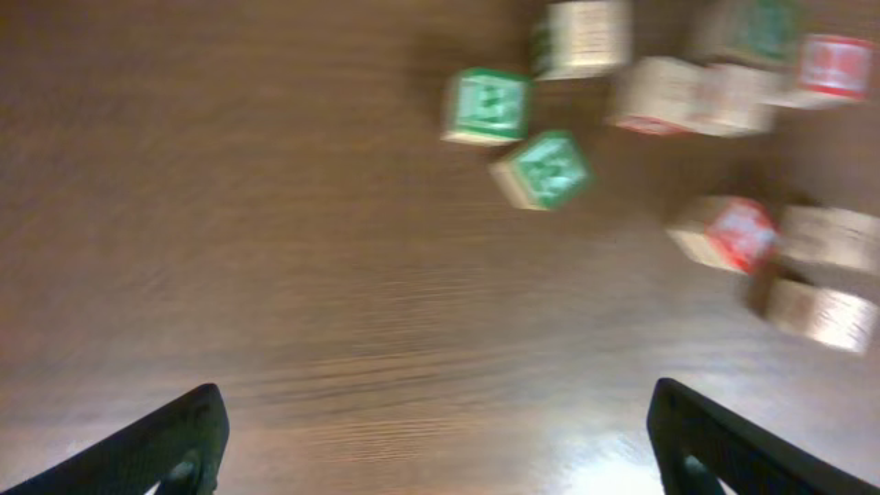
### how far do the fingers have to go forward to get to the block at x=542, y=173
About 0.144 metres along the axis.

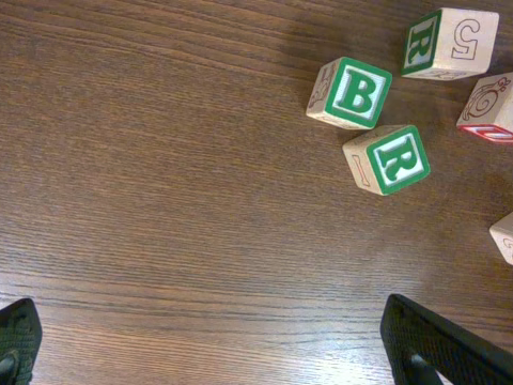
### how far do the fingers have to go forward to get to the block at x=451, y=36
About 0.124 metres along the axis.

